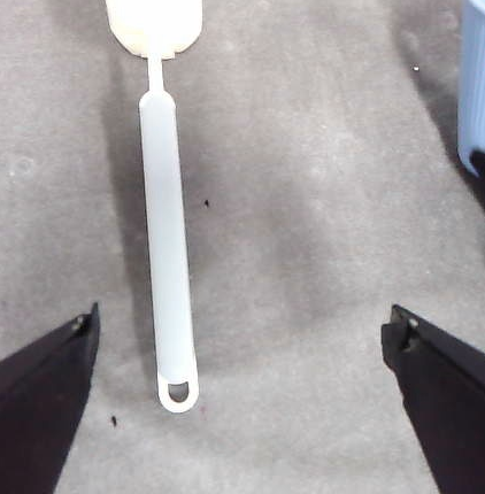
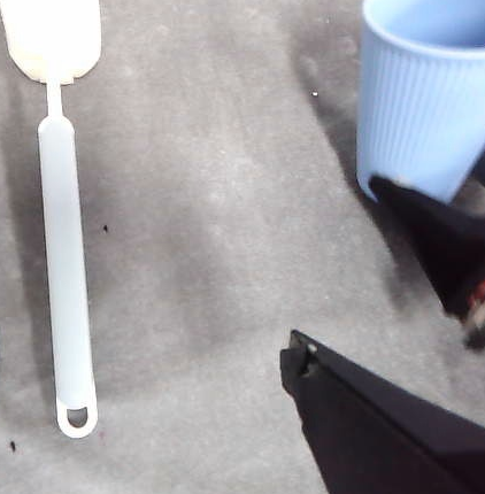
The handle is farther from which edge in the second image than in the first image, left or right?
right
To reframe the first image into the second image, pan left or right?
right
